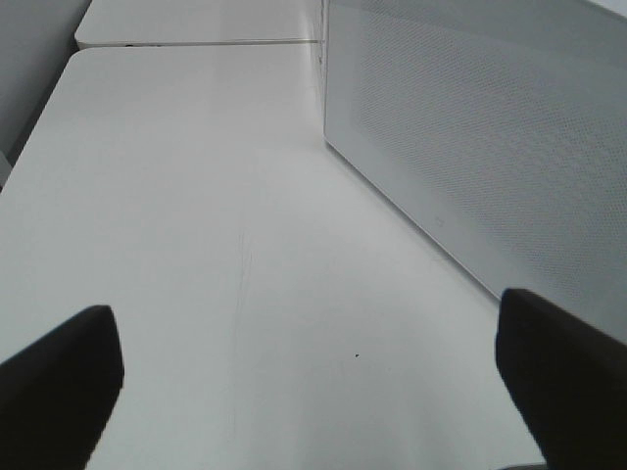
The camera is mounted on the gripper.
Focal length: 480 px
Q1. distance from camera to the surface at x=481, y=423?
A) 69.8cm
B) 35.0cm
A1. B

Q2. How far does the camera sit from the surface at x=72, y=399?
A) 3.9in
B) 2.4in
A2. A

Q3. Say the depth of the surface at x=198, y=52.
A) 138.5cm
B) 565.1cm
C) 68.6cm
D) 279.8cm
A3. C

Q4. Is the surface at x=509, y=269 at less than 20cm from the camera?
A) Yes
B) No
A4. B

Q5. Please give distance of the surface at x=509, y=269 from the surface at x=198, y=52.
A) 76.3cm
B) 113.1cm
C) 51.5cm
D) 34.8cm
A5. C

